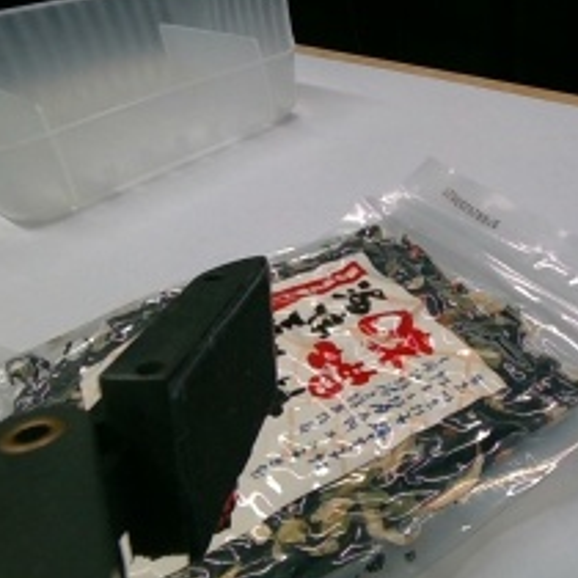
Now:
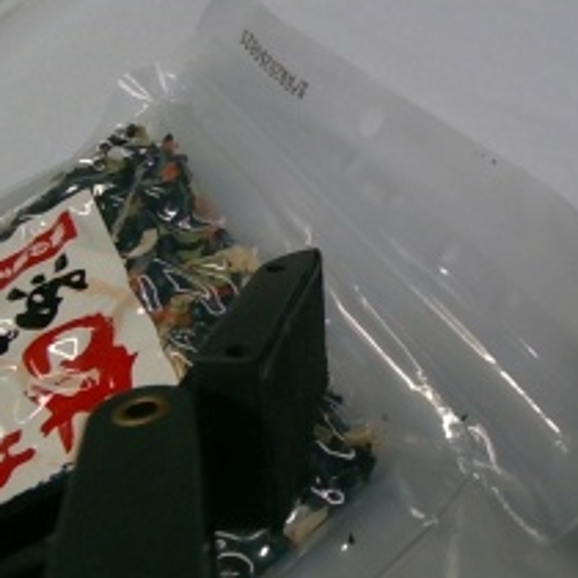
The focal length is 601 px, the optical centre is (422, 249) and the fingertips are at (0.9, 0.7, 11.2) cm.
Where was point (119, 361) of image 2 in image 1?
[419, 335]
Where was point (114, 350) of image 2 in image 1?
[414, 330]
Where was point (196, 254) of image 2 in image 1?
[452, 293]
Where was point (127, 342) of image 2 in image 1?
[422, 327]
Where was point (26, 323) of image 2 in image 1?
[352, 310]
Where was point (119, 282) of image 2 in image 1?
[409, 298]
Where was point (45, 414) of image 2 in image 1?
[379, 354]
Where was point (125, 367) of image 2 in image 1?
[424, 338]
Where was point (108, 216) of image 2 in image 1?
[378, 268]
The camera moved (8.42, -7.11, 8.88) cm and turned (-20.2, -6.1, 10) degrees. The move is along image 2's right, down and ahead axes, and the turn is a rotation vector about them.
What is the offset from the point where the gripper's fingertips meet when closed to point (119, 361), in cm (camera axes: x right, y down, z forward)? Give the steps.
Match in image 1: (419, 335)
Lens distortion: small
Without the rotation = (419, 335) rotated by (20.2, 6.1, -10) degrees = (480, 115)
Disparity in x = 480 - 119 = 361 px
Pixels from centre = 480 - 422 = 58 px
Depth = (focal length * move right - pixels from centre * move ahead) / disparity = (601 * 8.42 - 58 * 8.88) / 361 = (5060.42 - 515.04) / 361 = 4545.38 / 361 = 12.6 cm
Right of the camera = (x - centre x) * depth / focal length = (119 - 422) * 12.6 / 601 = -6.4 cm
Down from the camera = (y - centre y) * depth / focal length = (361 - 249) * 12.6 / 601 = 2.3 cm
From the fingertips = (right, down, depth) - fingertips = (-6.4, 2.3, 12.6) - (0.9, 0.7, 11.2) = (-7.3, 1.6, 1.4) cm
Between the fingers? no
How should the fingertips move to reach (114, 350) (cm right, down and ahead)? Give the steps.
Match in image 1: (414, 330)
Lens distortion: small
Without the rotation = (414, 330) rotated by (20.2, 6.1, -10) degrees = (474, 111)
Disparity in x = 474 - 114 = 360 px
Pixels from centre = 474 - 422 = 52 px
Depth = (focal length * move right - pixels from centre * move ahead) / disparity = (601 * 8.42 - 52 * 8.88) / 360 = (5060.42 - 461.76) / 360 = 4598.66 / 360 = 12.8 cm
Right of the camera = (x - centre x) * depth / focal length = (114 - 422) * 12.8 / 601 = -6.6 cm
Down from the camera = (y - centre y) * depth / focal length = (350 - 249) * 12.8 / 601 = 2.2 cm
From the fingertips = (right, down, depth) - fingertips = (-6.6, 2.2, 12.8) - (0.9, 0.7, 11.2) = (-7.5, 1.5, 1.6) cm
Between the fingers? no
